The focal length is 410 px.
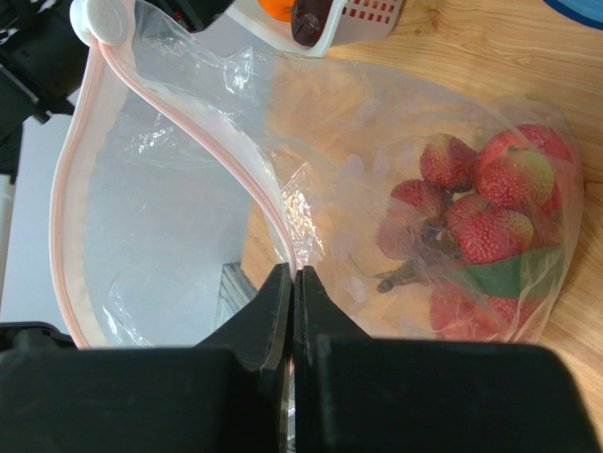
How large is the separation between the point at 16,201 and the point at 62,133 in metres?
0.12

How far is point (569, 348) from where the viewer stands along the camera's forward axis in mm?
300

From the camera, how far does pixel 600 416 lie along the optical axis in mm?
287

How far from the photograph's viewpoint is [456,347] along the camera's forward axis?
34mm

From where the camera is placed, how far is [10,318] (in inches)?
25.15

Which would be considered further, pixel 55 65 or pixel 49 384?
pixel 55 65

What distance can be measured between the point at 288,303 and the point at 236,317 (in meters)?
0.02

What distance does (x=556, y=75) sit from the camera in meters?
0.29

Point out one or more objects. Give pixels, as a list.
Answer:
- pinkish zipper (199, 133)

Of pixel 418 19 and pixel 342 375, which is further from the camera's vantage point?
pixel 418 19

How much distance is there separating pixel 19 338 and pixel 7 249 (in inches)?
4.98

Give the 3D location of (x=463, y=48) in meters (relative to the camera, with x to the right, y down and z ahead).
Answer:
(0.141, -0.154, 0.352)

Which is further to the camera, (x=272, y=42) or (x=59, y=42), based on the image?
(x=272, y=42)

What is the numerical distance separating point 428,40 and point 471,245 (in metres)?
0.24

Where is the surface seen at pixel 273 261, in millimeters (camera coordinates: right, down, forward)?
(-46, 57, 666)

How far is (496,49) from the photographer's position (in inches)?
12.95

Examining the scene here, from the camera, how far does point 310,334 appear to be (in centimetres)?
8.2

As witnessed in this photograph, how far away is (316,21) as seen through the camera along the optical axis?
350mm
